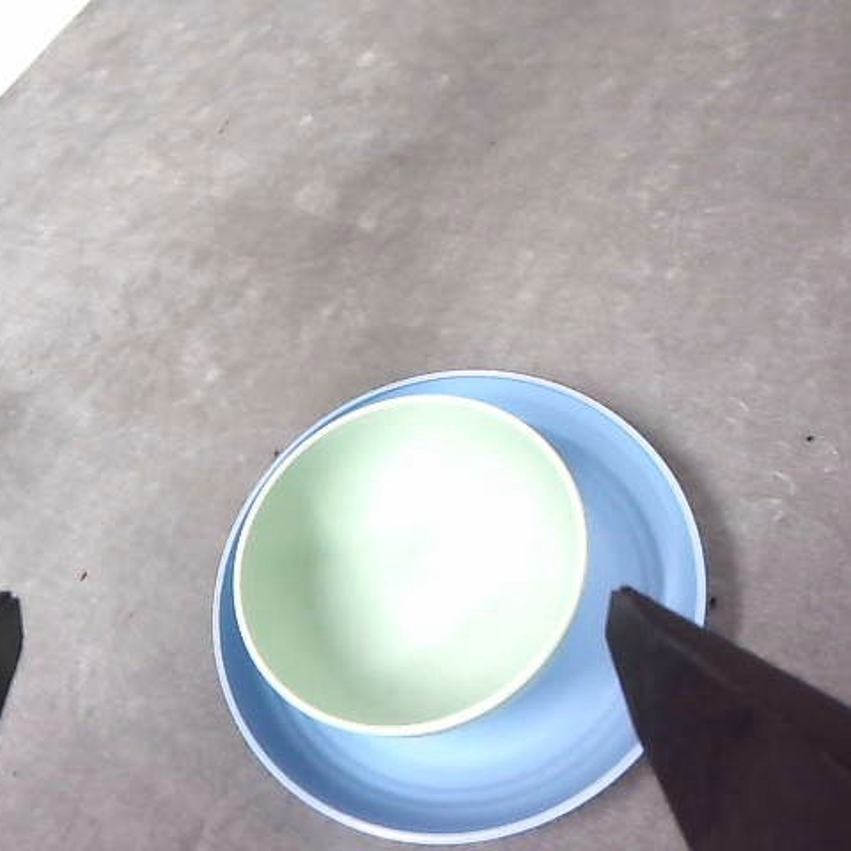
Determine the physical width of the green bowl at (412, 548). roughly 0.129 m
